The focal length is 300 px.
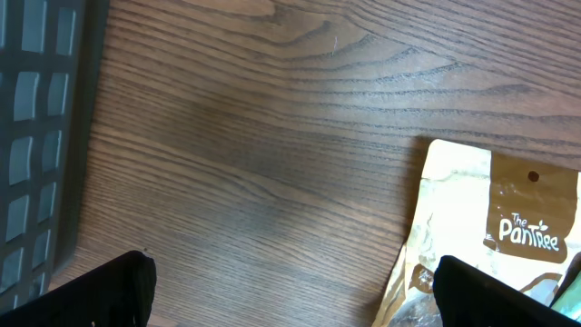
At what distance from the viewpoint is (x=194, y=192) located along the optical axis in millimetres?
241

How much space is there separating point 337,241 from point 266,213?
0.06 metres

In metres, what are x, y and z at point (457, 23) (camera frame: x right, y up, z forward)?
(0.114, 0.097, 0.200)

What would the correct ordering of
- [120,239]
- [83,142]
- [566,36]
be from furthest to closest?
[120,239]
[83,142]
[566,36]

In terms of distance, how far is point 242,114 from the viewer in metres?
0.22

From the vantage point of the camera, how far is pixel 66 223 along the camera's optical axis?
24.0cm

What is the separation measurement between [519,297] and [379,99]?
0.17m

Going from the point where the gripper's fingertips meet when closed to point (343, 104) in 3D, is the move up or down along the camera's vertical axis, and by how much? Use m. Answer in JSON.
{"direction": "up", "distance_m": 0.078}

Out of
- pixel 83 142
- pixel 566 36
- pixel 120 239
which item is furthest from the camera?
pixel 120 239

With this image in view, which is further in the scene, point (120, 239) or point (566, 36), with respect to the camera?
point (120, 239)

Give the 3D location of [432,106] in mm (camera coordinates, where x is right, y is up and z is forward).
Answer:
(102, 42, 214)

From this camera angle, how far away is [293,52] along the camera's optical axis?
21.1 centimetres

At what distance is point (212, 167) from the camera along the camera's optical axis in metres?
0.23

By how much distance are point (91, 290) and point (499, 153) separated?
10.04 inches

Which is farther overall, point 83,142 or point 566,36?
point 83,142

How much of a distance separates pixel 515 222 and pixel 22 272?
32.4 cm

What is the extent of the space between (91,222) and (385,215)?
25.0 centimetres

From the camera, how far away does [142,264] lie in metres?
0.10

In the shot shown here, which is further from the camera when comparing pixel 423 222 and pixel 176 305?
pixel 176 305

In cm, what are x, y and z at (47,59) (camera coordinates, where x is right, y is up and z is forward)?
(-13.3, 5.7, 15.9)

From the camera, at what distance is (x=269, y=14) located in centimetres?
20.7

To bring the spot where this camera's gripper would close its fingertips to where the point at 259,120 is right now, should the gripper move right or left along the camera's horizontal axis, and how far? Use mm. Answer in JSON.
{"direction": "left", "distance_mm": 24}

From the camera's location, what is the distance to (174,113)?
227 millimetres

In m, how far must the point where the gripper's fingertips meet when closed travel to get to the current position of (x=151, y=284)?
0.05

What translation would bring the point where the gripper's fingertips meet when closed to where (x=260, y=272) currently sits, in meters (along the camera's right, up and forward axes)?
(-0.027, -0.059, 0.159)

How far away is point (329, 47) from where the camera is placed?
20.9cm

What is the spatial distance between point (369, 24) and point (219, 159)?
5.82 inches
